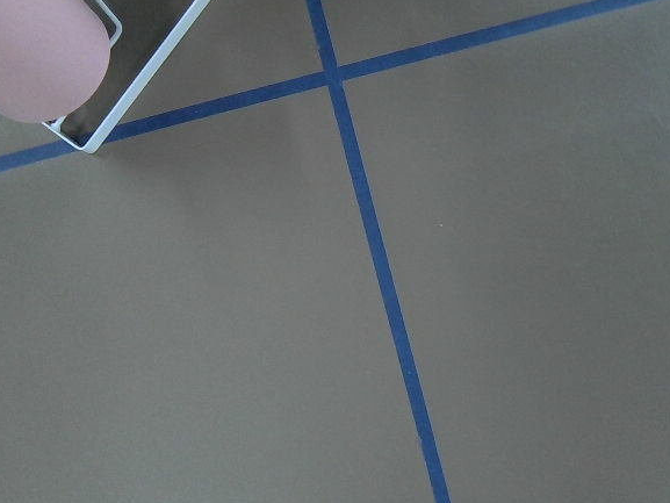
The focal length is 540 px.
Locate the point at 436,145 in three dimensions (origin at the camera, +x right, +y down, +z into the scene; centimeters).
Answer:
(6.7, -7.1, 36.1)

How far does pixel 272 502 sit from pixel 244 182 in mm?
216

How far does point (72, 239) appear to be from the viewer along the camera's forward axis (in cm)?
36.5

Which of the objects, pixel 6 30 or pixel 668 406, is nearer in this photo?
pixel 6 30

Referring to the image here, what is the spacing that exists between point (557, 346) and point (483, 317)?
5.4 centimetres

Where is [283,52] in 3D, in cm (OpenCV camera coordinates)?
(-3.4, -13.2, 36.2)

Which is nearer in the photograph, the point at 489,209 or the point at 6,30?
the point at 6,30

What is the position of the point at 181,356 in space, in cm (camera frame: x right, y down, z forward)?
(-10.3, 7.0, 36.4)

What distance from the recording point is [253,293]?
36.3 centimetres

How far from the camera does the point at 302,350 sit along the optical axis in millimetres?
363

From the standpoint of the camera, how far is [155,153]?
1.193 ft

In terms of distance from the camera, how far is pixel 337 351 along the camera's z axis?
36.3cm

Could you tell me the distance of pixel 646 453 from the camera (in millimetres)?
360

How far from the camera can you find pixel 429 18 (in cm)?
36.1

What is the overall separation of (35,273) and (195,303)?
0.110 metres

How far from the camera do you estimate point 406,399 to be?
36.2 centimetres

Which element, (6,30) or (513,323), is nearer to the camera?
(6,30)

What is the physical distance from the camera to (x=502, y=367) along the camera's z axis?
361 millimetres

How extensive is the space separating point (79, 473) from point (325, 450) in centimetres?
16.8

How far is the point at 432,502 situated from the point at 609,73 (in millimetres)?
311

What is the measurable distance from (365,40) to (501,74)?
0.306ft
